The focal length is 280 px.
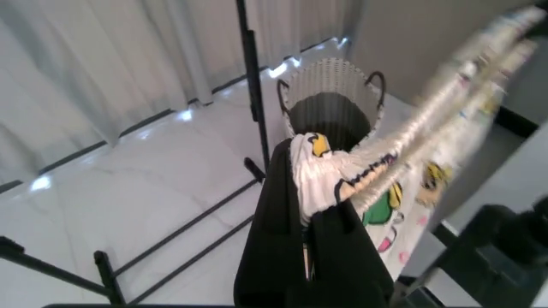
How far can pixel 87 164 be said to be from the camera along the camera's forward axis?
4.573 feet

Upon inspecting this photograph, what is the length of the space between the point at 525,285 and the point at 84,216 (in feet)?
4.80

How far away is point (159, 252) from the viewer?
109.2 cm

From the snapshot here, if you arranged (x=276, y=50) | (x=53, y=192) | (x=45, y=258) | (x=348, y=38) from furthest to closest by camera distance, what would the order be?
(x=348, y=38) > (x=276, y=50) > (x=53, y=192) > (x=45, y=258)

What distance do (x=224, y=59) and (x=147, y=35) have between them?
44.1cm

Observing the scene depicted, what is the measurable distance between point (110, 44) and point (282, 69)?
0.97 m

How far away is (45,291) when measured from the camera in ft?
3.36

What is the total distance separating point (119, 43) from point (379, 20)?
1.28 meters

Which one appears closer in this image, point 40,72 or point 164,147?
point 40,72

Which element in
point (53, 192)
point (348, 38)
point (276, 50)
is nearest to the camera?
point (53, 192)

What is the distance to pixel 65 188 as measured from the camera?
1.31 meters

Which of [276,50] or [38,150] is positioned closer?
[38,150]

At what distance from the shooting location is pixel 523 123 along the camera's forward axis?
4.332ft

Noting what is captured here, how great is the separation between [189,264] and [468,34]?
4.894 feet

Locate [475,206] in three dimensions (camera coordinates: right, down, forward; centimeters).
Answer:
(64.3, 16.3, 87.4)

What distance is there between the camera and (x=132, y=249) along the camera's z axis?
1108 mm

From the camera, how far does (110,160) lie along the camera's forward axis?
1402 millimetres

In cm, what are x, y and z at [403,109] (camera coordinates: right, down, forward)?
(71.7, -25.3, 151.6)

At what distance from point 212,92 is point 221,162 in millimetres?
510

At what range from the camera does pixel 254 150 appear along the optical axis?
1.40 metres

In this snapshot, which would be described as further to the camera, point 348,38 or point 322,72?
point 348,38

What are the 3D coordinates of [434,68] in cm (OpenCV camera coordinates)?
(79.3, -42.4, 135.3)

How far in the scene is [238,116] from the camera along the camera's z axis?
155.2 centimetres
